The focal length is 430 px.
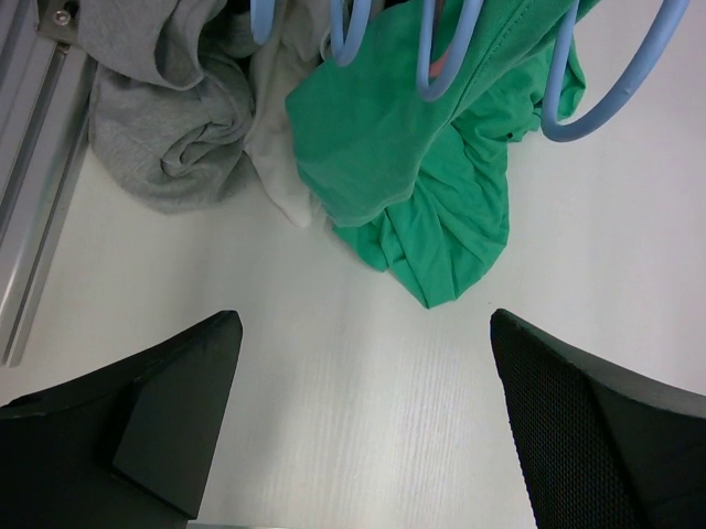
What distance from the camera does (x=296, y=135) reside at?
281 millimetres

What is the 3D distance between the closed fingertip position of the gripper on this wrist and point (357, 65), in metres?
0.12

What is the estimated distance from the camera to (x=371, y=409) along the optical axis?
14.35 inches

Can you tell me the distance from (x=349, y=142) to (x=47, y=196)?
0.24 m

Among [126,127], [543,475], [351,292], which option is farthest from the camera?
[351,292]

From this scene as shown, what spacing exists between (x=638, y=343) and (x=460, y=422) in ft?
0.70

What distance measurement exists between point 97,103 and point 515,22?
0.33 metres

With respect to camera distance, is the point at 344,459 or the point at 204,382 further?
the point at 344,459

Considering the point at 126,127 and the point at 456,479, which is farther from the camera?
the point at 456,479

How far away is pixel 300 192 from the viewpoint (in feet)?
1.18

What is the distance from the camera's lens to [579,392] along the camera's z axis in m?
0.09

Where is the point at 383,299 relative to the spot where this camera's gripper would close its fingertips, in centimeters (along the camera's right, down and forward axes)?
(2.1, 1.1, 23.2)

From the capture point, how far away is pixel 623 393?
0.252ft

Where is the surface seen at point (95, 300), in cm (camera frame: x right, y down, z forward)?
(-20.3, 2.7, 32.9)

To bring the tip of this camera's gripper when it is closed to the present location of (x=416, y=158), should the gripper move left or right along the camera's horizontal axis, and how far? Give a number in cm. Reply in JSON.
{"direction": "right", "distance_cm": 2.1}

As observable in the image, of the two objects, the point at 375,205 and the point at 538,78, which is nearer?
the point at 375,205

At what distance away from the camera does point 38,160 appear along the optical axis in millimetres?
302

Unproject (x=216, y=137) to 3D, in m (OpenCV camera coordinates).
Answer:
(-0.114, -0.103, 0.344)

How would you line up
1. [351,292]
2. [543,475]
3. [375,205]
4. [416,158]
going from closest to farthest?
[543,475] < [416,158] < [375,205] < [351,292]

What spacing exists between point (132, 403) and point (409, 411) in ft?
1.04

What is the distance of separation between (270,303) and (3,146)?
0.22 meters

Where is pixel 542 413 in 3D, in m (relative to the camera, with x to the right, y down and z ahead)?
(0.045, 0.037, 0.106)

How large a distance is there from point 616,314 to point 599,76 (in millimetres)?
267

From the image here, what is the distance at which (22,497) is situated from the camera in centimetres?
6.1

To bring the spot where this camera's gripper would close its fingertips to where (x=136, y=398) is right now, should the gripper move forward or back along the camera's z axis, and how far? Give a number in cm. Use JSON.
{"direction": "back", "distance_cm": 6.5}

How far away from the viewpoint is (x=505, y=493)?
38.0 cm

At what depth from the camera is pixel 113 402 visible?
0.08 m
